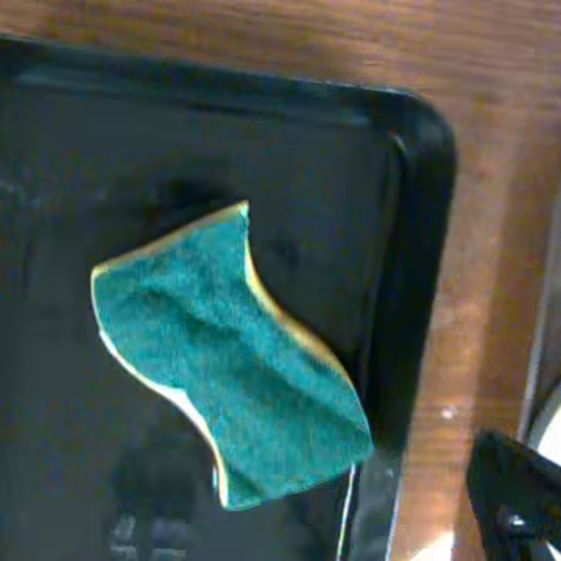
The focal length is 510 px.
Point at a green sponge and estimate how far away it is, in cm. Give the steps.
Location: (236, 374)
Endpoints: (156, 241), (302, 490)
Span in the image = sqrt((302 - 156)**2 + (490 - 241)**2) = 289 px
True span ~ 11.6 cm
Depth = focal length * true span / span in the image = 510 * 11.6 / 289 = 20.5 cm
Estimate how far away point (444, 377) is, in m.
0.238
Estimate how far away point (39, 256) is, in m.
0.214
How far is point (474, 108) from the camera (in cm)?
22.1
